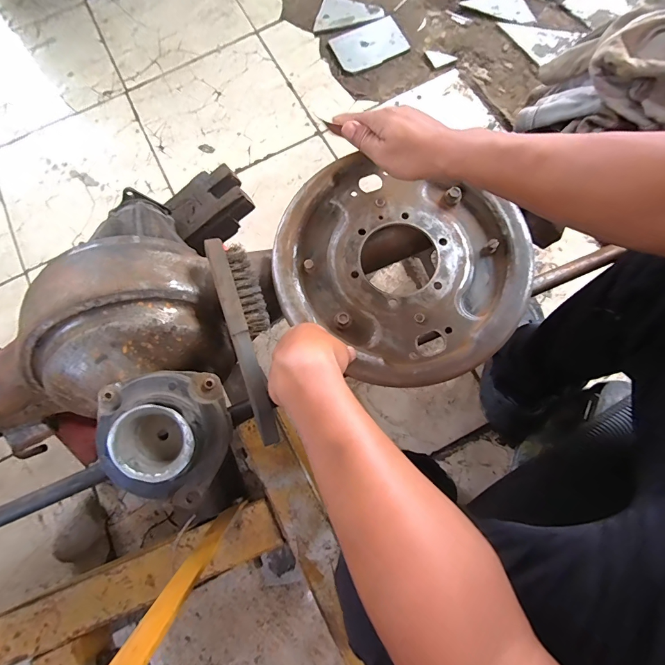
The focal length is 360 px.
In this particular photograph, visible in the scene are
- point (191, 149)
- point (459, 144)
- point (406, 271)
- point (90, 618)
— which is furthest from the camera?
point (191, 149)

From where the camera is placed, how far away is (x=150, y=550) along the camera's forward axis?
1.782 ft

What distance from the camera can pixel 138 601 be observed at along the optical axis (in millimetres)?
519

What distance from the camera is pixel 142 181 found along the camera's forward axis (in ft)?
2.879

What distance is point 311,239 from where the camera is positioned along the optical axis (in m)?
0.443

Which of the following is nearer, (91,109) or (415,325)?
(415,325)

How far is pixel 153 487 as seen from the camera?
0.352m

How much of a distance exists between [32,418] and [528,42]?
1.309 metres

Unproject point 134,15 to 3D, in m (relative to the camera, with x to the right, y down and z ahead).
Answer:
(-0.549, -0.880, 0.988)

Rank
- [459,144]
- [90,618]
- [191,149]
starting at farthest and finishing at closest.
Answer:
[191,149], [90,618], [459,144]

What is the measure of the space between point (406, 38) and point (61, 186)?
3.143 feet

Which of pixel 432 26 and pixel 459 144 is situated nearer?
pixel 459 144

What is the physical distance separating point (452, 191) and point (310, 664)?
787mm

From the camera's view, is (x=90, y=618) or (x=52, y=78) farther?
(x=52, y=78)

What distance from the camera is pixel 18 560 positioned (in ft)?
2.172

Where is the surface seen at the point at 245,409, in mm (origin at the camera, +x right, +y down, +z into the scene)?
(-98, 86, 402)

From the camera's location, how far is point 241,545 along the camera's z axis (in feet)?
1.761

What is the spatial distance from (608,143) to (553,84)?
0.312m

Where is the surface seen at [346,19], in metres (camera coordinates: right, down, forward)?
(0.037, -0.852, 0.970)

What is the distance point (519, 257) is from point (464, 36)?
88.4cm

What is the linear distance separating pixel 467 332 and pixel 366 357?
0.388 ft

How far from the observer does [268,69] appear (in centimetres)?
94.1

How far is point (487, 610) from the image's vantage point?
0.642ft
